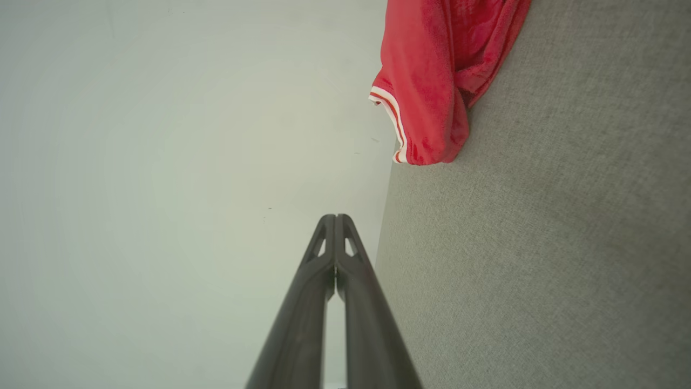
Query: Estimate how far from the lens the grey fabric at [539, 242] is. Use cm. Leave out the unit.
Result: 14.1
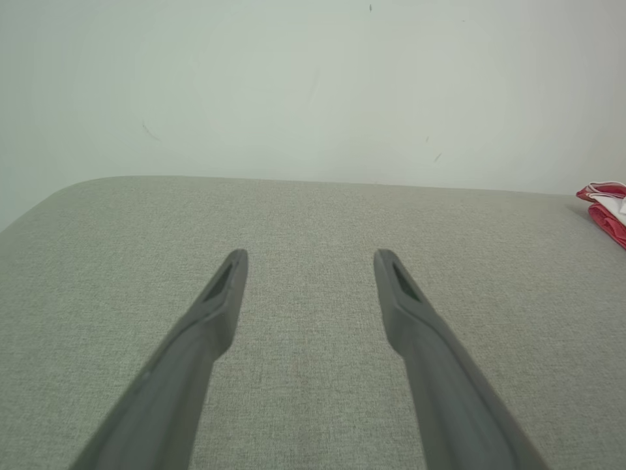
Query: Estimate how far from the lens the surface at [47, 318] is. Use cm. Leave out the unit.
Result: 23.7
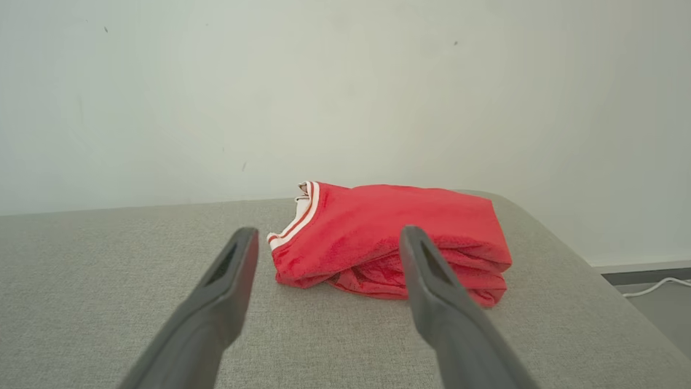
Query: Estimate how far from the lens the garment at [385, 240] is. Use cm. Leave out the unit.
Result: 29.3
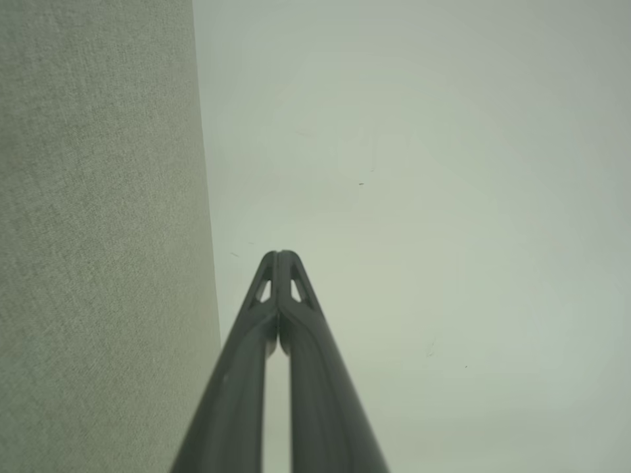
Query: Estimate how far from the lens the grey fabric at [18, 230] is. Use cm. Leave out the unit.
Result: 10.1
